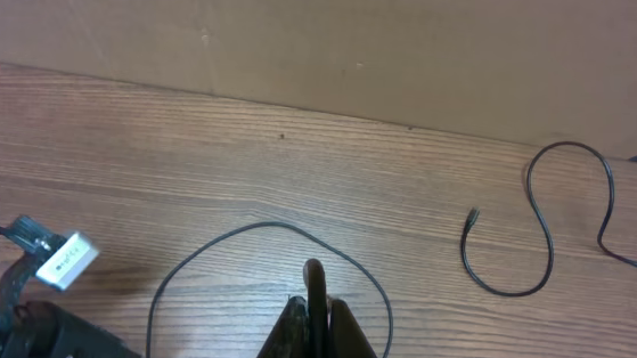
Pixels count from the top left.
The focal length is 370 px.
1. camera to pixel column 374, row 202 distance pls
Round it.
51 centimetres
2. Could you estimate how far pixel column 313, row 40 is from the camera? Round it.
43 centimetres
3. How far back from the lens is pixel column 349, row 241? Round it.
49 centimetres
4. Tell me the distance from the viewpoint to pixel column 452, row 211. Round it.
52 centimetres
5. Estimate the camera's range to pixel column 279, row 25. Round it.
42 centimetres
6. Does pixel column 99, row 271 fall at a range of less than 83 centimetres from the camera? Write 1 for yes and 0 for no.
1
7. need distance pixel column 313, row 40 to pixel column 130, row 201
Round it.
31 centimetres
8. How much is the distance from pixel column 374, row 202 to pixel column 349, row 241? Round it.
7 centimetres
